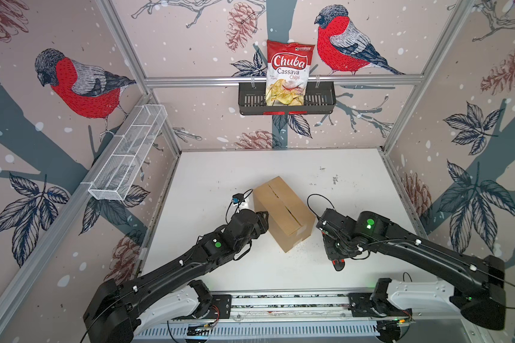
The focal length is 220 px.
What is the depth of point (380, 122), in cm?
115.4
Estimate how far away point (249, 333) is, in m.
0.70
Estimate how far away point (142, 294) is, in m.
0.43
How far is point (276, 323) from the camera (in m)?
0.71
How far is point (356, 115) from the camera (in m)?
1.13
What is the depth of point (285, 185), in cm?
88.3
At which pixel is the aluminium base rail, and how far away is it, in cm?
(249, 315), 73.2 cm
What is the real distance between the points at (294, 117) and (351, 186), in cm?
45.1
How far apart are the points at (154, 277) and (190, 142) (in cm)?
88.8
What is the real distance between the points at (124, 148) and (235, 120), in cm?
51.7
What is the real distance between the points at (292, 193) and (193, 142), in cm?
68.8
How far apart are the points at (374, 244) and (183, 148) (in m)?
1.12
